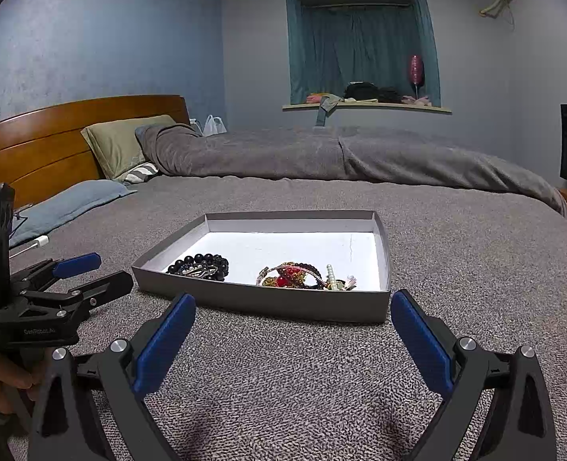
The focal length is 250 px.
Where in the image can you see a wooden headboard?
(43, 141)

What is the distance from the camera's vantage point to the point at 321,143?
0.79 meters

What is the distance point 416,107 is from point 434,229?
203.2 cm

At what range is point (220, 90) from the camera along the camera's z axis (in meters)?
2.21

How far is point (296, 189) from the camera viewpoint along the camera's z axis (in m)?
0.66

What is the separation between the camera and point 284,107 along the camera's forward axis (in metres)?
2.18

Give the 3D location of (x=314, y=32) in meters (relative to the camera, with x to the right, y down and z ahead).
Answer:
(0.335, -2.276, 2.124)

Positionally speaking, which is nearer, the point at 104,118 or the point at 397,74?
the point at 104,118

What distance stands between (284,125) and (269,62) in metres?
0.70

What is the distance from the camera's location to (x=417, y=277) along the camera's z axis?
0.24m

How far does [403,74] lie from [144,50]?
2556 mm

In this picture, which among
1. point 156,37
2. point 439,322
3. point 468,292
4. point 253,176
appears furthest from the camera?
point 156,37

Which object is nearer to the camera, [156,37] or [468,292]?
[468,292]

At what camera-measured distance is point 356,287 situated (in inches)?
9.51

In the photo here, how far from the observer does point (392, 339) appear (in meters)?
0.17

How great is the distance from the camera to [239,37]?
6.555 ft

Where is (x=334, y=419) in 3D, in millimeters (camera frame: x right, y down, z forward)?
(30, 115, 115)

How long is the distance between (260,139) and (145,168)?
604 millimetres
